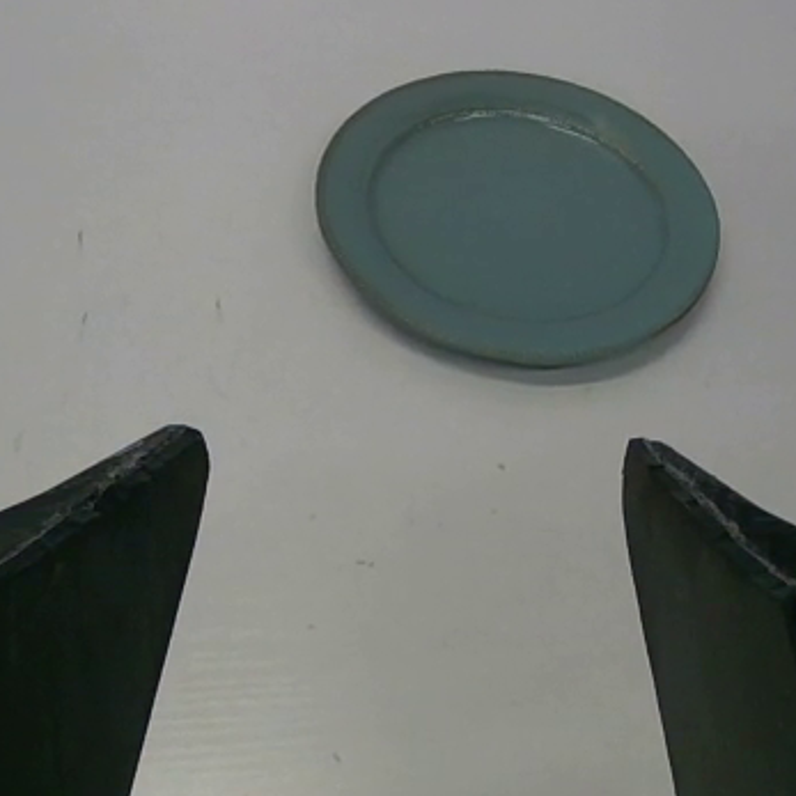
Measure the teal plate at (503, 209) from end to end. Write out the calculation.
True size ≈ 21.6 cm
Opposite edges: (317, 180), (716, 256)
Size in pixels = √((716 - 317)² + (256 - 180)²) = 406 px
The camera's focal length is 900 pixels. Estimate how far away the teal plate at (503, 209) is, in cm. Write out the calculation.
Distance = focal length · true size / size in pixels = 900 · 21.6 / 406 = 47.9 cm
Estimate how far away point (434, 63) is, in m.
0.581
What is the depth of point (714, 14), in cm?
65.1
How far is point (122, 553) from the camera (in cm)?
11.5
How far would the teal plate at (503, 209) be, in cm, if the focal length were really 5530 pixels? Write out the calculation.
Distance = focal length · true size / size in pixels = 5530 · 21.6 / 406 = 294.2 cm
